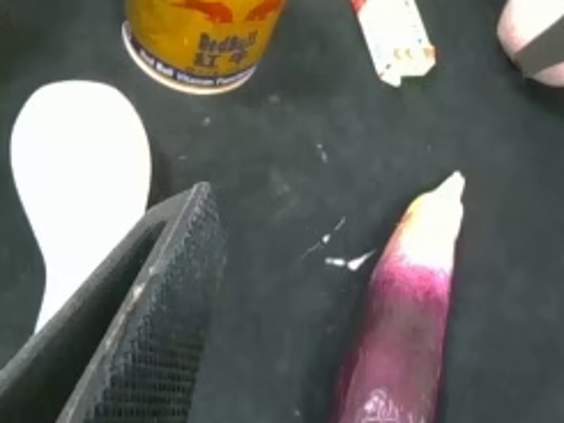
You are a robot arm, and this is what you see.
Input: please estimate depth for the spot at 468,162
Roughly is fine.
Output: roughly 15 inches
Input: Estimate how far from the lens the spot at 217,396 is. Roughly is fine.
Output: roughly 12 inches
Input: I want to know how far the spot at 155,67 is from the camera. Roughly is fine.
Output: roughly 14 inches
Input: Please tell me the depth of the spot at 203,398 as seen from the camera. Roughly is fine.
Output: roughly 12 inches
Input: camera to the spot at 256,95 distance pls
Roughly is fine.
Output: roughly 14 inches
Input: Give me the range from the camera to the spot at 245,214. Roughly is fine.
Output: roughly 13 inches
